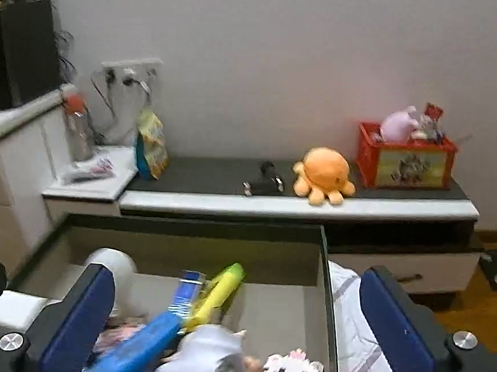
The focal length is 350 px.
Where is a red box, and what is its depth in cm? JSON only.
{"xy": [414, 164], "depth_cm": 106.0}
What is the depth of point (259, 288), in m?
0.332
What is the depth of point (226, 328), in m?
0.290
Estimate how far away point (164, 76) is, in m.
1.265
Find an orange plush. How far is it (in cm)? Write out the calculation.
Pixel: (322, 172)
Edge pixels: (323, 147), (324, 199)
Size in the image = √((324 − 323)² + (199 − 147)²) = 52 px
Real size ≈ 15.7 cm
Depth = focal length × real size ÷ size in the image = 350 × 15.7 ÷ 52 = 105.7 cm
